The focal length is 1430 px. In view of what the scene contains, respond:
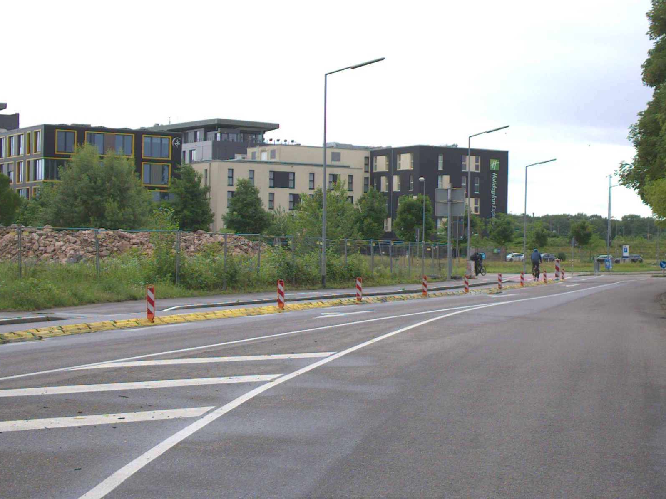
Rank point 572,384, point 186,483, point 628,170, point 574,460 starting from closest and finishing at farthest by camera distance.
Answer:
point 186,483 → point 574,460 → point 572,384 → point 628,170

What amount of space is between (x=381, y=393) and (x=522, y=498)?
234 inches

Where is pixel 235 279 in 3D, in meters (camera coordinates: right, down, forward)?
(-3.17, 0.98, 46.70)

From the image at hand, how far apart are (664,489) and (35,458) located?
4.26m

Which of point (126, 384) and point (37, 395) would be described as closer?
point (37, 395)

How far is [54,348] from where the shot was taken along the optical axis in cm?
2010

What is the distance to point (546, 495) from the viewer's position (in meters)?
9.19

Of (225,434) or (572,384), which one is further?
(572,384)

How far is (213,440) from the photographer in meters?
10.9

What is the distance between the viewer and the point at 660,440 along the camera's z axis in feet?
39.0

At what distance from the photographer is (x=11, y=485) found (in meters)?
8.67

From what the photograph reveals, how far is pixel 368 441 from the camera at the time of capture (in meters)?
11.2

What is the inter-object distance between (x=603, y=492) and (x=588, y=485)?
0.32m

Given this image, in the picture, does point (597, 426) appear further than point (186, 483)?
Yes

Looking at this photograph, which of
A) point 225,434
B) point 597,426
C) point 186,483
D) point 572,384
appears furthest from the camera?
point 572,384

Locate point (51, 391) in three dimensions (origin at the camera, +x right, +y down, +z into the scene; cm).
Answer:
(-272, 137, 1385)

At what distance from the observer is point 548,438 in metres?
11.7

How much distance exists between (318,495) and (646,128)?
4439 cm

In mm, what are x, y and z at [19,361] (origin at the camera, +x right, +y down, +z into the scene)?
(-3875, 1371, 17679)

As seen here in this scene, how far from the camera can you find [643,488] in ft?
31.2

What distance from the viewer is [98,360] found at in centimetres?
1758

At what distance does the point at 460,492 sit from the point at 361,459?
131cm

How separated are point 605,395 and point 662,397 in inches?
23.8
